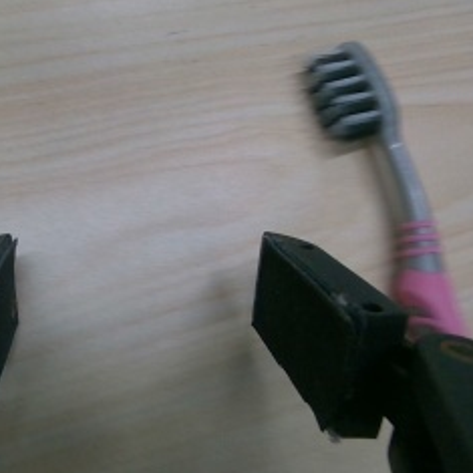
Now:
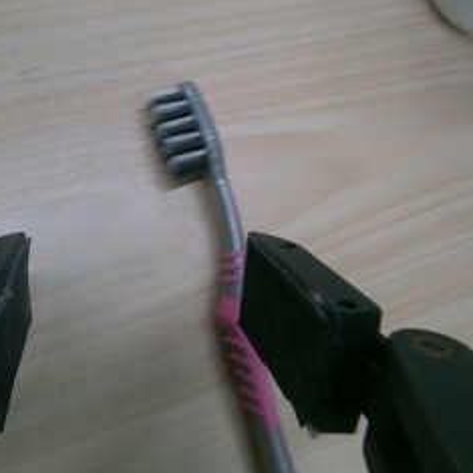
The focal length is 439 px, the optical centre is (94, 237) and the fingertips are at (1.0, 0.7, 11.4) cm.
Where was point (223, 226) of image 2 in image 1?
[398, 195]
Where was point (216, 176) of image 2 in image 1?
[389, 140]
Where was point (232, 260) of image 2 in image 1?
[414, 231]
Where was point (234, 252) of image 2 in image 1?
[416, 222]
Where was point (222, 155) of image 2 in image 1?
[396, 118]
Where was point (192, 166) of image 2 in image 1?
[363, 128]
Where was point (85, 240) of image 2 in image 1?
[242, 207]
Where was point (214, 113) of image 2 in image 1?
[384, 76]
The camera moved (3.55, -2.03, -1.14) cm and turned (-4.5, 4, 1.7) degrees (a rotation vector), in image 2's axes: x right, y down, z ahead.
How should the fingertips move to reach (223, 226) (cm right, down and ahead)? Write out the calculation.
Same point in image 1: (398, 195)
Lens distortion: small
Without the rotation = (398, 195) rotated by (4.5, -4, -1.7) degrees = (356, 154)
Disparity in x = 356 - 223 = 133 px
Pixels from centre = 356 - 94 = 262 px
Depth = (focal length · move right - pixels from centre · move ahead) / disparity = (439 · 3.55 - 262 · (-1.14)) / 133 = (1558.45 - (-298.68)) / 133 = 1857.13 / 133 = 14.0 cm
Right of the camera = (x - centre x) · depth / focal length = (223 - 94) · 14.0 / 439 = 4.1 cm
Down from the camera = (y - centre y) · depth / focal length = (226 - 237) · 14.0 / 439 = -0.4 cm
From the fingertips = (right, down, depth) - fingertips = (4.1, -0.4, 14.0) - (1.0, 0.7, 11.4) = (3.1, -1.1, 2.6) cm
Would the fingertips close on that exact spot? no
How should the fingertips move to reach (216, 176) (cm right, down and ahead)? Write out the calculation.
Same point in image 1: (389, 140)
Lens distortion: small
Without the rotation = (389, 140) rotated by (4.5, -4, -1.7) degrees = (349, 100)
Disparity in x = 349 - 216 = 133 px
Pixels from centre = 349 - 94 = 255 px
Depth = (focal length · move right - pixels from centre · move ahead) / disparity = (439 · 3.55 - 255 · (-1.14)) / 133 = (1558.45 - (-290.7)) / 133 = 1849.15 / 133 = 13.9 cm
Right of the camera = (x - centre x) · depth / focal length = (216 - 94) · 13.9 / 439 = 3.9 cm
Down from the camera = (y - centre y) · depth / focal length = (176 - 237) · 13.9 / 439 = -1.9 cm
From the fingertips = (right, down, depth) - fingertips = (3.9, -1.9, 13.9) - (1.0, 0.7, 11.4) = (2.9, -2.6, 2.5) cm
Would the fingertips close on that exact spot? no
